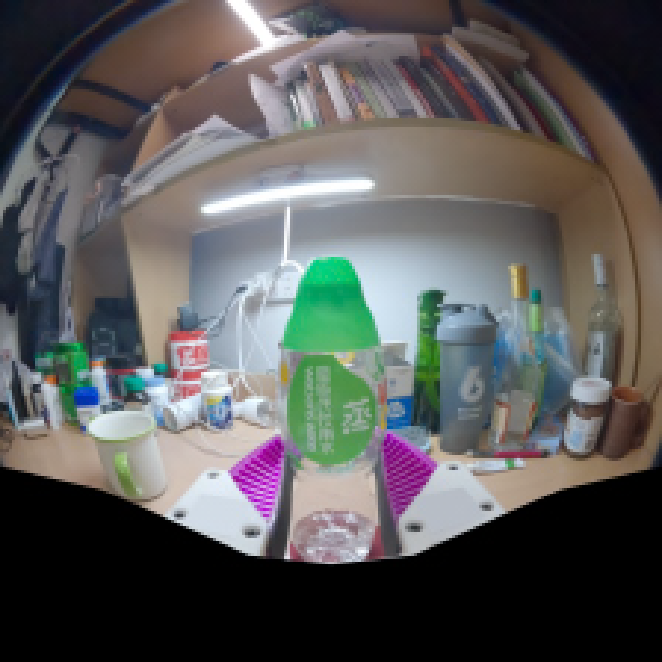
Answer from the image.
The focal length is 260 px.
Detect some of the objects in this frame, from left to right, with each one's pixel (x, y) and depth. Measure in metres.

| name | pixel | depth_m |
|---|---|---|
| red and white can | [190, 350] | 0.522 |
| white tube light | [341, 187] | 0.354 |
| green glass bottle | [427, 376] | 0.426 |
| gray shaker bottle | [468, 335] | 0.302 |

